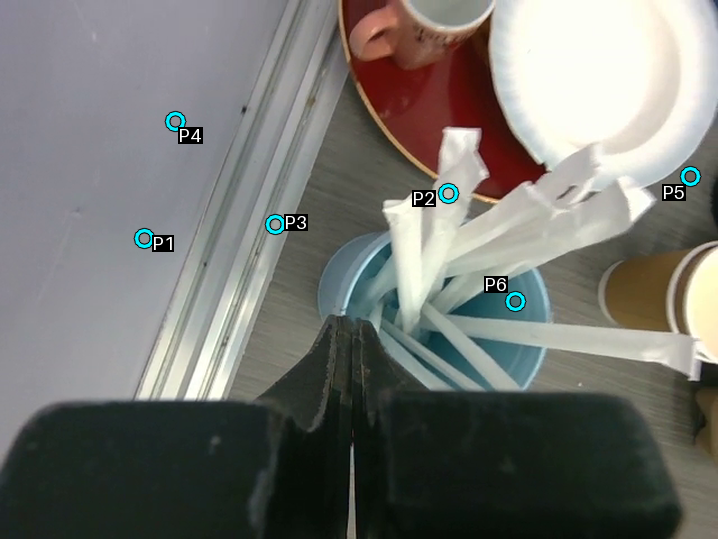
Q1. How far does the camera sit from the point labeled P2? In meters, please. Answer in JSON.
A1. {"answer_m": 0.163}

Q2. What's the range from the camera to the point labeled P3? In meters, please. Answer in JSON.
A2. {"answer_m": 0.362}

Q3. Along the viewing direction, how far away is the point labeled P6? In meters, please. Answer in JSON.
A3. {"answer_m": 0.243}

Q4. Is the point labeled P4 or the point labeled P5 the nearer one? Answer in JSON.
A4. {"answer": "point labeled P4"}

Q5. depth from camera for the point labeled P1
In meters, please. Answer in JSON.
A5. {"answer_m": 0.261}

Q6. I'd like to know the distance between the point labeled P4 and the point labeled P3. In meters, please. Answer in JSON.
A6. {"answer_m": 0.132}

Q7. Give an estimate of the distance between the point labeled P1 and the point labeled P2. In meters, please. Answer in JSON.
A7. {"answer_m": 0.189}

